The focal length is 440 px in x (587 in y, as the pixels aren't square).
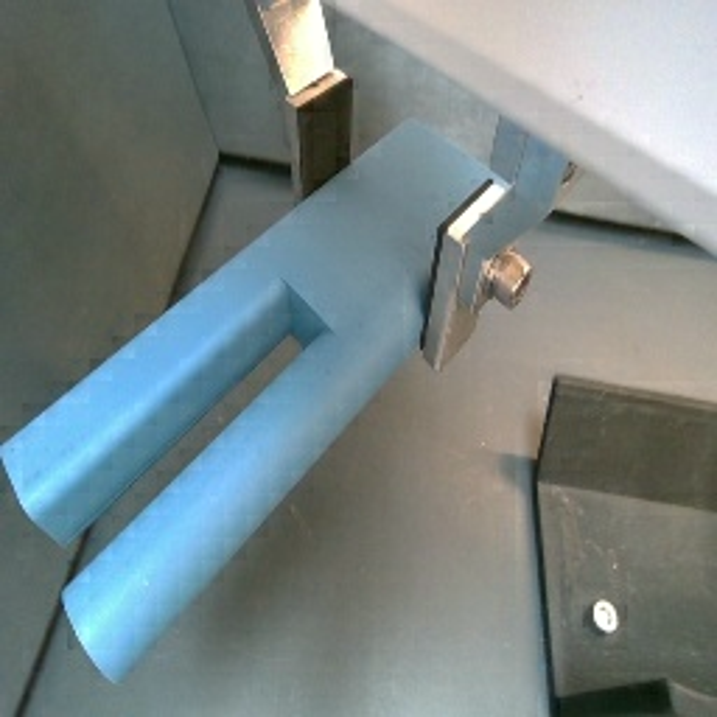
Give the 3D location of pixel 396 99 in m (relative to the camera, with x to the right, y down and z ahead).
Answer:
(0.030, -0.130, 0.288)

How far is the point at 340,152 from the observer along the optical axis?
164mm

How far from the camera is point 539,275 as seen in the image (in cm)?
28.0

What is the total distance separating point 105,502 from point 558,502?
19.3 centimetres

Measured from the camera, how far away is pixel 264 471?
0.116m

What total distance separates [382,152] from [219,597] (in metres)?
0.157

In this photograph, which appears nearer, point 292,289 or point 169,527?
point 169,527

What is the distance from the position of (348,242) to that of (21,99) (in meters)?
0.174

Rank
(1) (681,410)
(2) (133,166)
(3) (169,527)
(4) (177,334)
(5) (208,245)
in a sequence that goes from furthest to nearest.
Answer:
(5) (208,245), (2) (133,166), (1) (681,410), (4) (177,334), (3) (169,527)

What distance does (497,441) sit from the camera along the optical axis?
0.230 metres

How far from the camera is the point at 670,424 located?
20.4cm

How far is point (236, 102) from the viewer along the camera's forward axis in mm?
295

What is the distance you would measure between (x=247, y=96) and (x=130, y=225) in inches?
4.29

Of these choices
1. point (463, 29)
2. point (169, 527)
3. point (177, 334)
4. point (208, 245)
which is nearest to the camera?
point (463, 29)

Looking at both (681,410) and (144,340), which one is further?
(681,410)

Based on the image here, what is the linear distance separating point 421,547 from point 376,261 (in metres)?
0.111

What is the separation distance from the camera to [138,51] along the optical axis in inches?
10.23

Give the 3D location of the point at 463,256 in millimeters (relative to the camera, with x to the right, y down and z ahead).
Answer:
(30, -21, 116)

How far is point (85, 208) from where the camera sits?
218 millimetres

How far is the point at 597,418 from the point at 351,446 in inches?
4.66

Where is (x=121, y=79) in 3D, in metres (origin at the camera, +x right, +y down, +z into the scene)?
(-0.130, -0.121, 0.248)

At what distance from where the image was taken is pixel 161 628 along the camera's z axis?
0.108m
